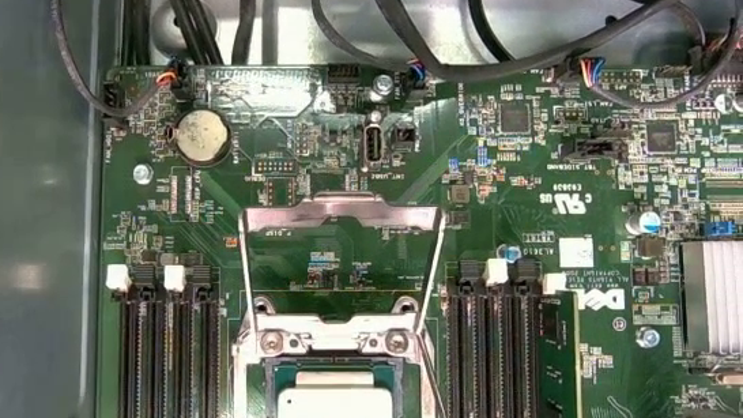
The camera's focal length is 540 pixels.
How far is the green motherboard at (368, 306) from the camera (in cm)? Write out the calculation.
True size ~ 22.8 cm
Edges: (100, 306), (714, 307)
Apparent size = sqrt((714 - 100)**2 + (307 - 306)**2) = 614 px
Depth = focal length * true size / apparent size = 540 * 22.8 / 614 = 20.1 cm
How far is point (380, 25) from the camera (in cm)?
23.0
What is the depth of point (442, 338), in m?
0.20
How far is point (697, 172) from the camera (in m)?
0.21
